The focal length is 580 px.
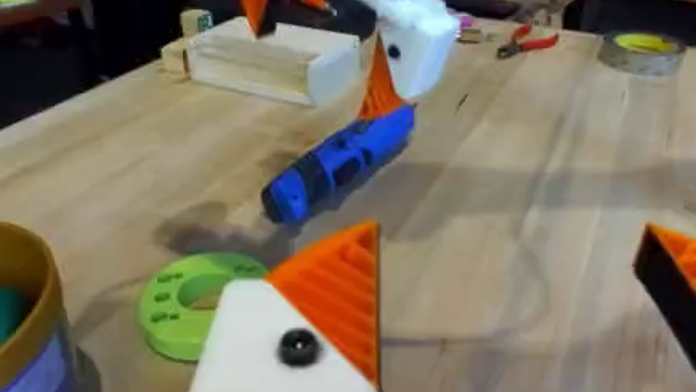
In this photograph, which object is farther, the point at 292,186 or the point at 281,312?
the point at 292,186

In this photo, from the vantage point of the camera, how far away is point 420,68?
0.361 meters

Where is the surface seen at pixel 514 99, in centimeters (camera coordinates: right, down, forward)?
(20.0, -11.7, 69.4)

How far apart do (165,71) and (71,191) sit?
0.294 metres

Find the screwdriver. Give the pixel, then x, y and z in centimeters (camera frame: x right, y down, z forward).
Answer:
(340, 167), at (-0.6, -2.4, 50.1)

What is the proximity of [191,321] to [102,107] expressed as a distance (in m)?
0.415

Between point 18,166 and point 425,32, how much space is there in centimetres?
43.2

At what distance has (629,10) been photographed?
2.886 metres

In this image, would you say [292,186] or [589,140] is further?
[589,140]

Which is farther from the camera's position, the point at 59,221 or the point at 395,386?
the point at 59,221

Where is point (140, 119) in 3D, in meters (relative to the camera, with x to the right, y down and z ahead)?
(-0.230, -0.085, 0.658)

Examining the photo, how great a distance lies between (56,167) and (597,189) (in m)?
0.508

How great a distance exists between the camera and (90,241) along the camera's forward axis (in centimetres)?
47.1

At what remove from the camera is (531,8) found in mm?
2046

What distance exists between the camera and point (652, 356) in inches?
14.22

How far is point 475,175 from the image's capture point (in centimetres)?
54.5

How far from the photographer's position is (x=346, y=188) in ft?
1.739

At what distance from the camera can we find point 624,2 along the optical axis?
2941 mm
